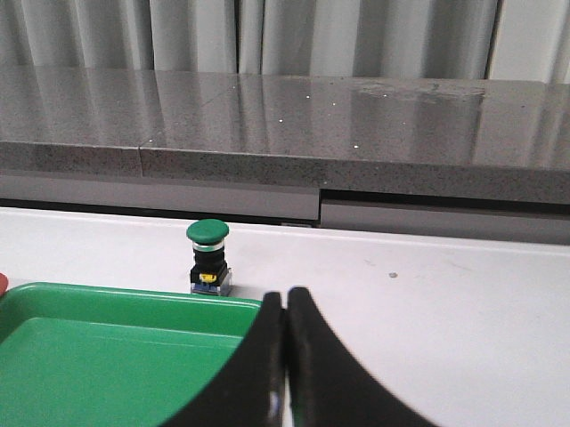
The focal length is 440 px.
(1) How far in front of the end effector tip, along its axis, is the green button @ x=207, y=232 in centimetres? Just the number.
Solution: 25.8
(2) What left-right shift would put the TCP in line with the green button @ x=207, y=232 in centimetres?
Solution: left: 7.2
